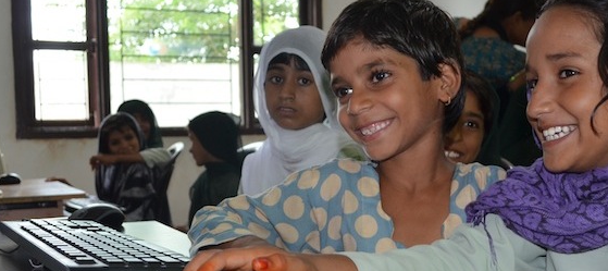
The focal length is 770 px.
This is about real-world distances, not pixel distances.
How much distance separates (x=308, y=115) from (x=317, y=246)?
1.19 m

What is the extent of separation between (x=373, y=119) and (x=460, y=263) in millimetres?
332

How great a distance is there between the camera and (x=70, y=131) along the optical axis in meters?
5.95

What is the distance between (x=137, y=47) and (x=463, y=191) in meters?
5.27

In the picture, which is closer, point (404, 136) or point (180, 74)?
point (404, 136)

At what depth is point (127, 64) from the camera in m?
6.17

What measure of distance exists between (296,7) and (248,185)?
421 cm

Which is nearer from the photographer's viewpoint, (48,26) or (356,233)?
(356,233)

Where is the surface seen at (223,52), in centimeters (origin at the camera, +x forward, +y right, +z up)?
(648, -67, 69)

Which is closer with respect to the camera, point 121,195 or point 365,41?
point 365,41

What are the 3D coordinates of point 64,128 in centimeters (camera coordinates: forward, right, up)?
(597, -185, 5)

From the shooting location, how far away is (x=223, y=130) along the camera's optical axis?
393 centimetres

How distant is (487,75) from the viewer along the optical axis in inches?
121

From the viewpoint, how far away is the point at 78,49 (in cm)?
602

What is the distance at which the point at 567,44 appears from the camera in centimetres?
97

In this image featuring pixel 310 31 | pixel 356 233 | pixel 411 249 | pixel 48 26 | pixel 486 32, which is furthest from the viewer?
pixel 48 26

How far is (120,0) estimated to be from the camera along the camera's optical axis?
6102 millimetres

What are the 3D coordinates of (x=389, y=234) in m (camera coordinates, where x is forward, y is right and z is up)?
(1.23, 0.14, -0.16)

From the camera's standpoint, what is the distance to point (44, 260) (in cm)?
97

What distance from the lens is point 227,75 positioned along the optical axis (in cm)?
653

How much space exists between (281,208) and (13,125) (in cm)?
509

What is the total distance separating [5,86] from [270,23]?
2.19 m

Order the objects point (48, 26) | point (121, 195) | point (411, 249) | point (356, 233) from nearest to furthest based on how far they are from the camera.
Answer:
point (411, 249), point (356, 233), point (121, 195), point (48, 26)
